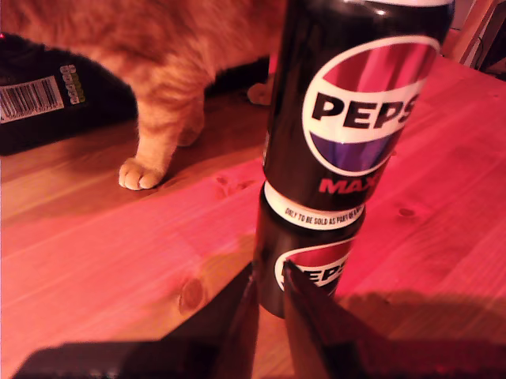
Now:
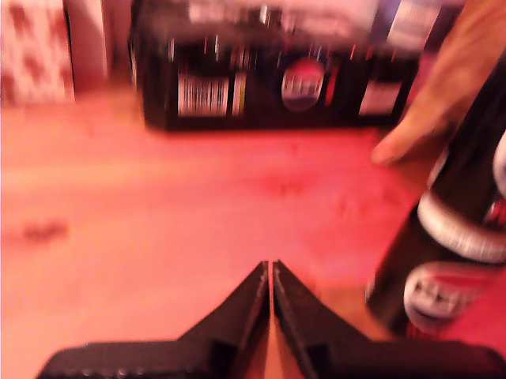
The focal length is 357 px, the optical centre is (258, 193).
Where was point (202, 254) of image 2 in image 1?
[62, 294]
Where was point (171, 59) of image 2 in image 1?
out of view
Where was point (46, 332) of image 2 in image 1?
out of view
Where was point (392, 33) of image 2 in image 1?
out of view
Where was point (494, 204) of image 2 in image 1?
[321, 178]
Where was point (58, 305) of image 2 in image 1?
out of view
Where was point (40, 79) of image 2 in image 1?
out of view
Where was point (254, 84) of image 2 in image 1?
[88, 70]
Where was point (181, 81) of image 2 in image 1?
out of view
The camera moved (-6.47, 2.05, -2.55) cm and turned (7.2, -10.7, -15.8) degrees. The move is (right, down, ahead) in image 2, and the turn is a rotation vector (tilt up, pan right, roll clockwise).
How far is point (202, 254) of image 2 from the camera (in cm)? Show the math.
Match in image 1: (62, 294)
Lens distortion: small
Corrected for the turn = (62, 294) rotated by (-7.2, 10.7, 15.8) degrees = (112, 286)
Disparity in x = 112 - 202 = -90 px
Pixels from centre = 112 - 258 = -146 px
Depth = (focal length × move right - pixels from centre × move ahead) / disparity = (357 × (-6.47) - (-146) × (-2.55)) / (-90) = (-2309.79 - 372.3) / (-90) = -2682.09 / (-90) = 29.8 cm
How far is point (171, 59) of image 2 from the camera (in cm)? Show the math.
Match in image 1: out of view, so can't triangulate
Depth by eye ≈ 39.0 cm
